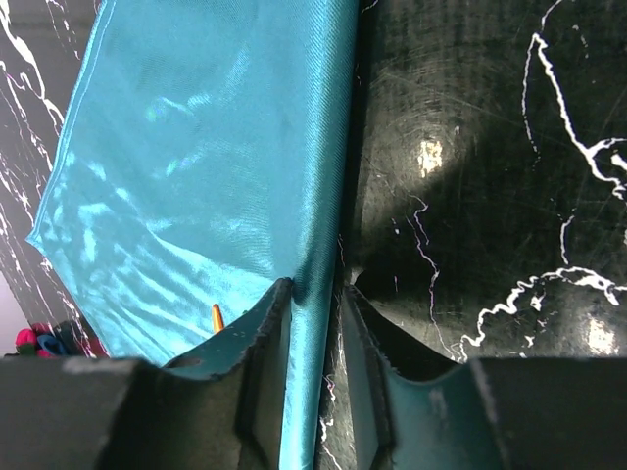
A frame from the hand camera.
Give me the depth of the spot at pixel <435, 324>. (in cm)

13.2 cm.

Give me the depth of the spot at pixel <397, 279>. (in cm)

13.4 cm.

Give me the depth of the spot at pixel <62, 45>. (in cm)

20.2 cm.

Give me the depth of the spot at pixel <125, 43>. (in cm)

16.8 cm.

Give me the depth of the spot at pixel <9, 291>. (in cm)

55.9 cm.

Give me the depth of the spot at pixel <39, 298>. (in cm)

47.1 cm.

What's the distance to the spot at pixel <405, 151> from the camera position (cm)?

Close to 11.4 cm.

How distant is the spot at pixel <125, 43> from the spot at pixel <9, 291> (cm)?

Roughly 56.3 cm.

